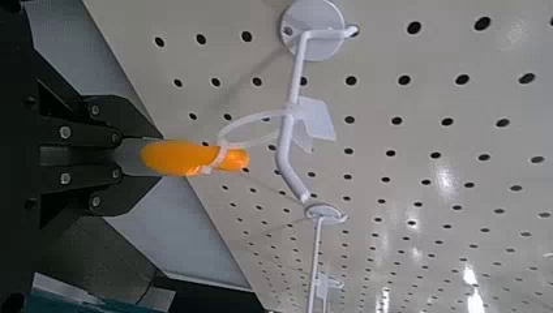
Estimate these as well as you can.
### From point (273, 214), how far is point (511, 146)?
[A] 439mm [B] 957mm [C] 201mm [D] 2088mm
C

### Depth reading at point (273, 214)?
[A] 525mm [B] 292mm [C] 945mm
B

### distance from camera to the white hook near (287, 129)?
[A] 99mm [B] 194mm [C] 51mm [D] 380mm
A

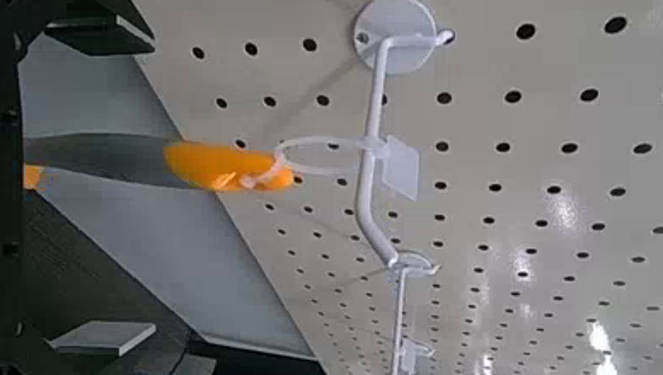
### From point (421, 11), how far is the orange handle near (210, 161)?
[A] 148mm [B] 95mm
B

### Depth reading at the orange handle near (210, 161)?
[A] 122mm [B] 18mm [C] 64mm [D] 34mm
A

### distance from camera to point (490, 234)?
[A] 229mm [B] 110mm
A

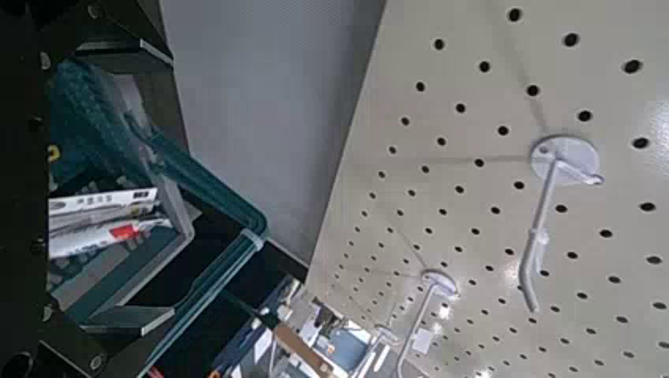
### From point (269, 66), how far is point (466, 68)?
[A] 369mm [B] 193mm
B

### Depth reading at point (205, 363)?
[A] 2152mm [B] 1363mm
B

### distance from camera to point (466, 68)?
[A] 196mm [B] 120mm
A

